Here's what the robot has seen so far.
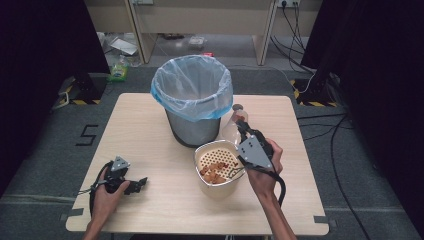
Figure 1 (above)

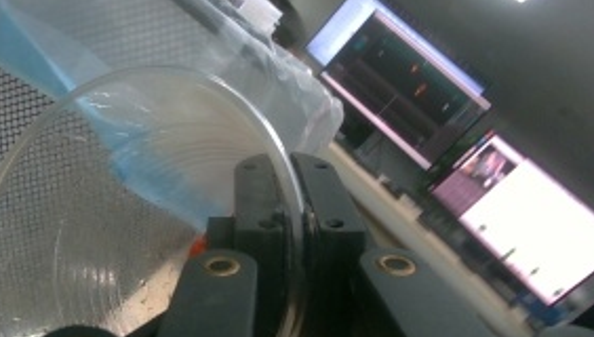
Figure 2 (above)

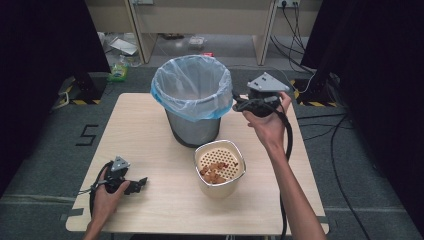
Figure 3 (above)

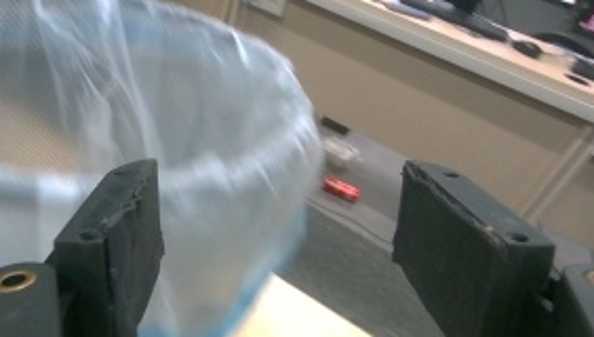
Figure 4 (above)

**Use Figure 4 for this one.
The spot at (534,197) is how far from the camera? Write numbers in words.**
one thousand four hundred seventy-three millimetres

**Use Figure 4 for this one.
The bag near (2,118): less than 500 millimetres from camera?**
yes

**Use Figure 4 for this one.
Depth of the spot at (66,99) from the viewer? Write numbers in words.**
three hundred twenty-eight millimetres

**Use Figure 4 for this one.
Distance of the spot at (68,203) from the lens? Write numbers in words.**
one hundred thirty-nine millimetres

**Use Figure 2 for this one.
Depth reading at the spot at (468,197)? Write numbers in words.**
one thousand eight hundred twenty-eight millimetres

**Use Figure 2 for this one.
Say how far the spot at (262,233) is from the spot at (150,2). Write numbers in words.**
one hundred twenty-six millimetres

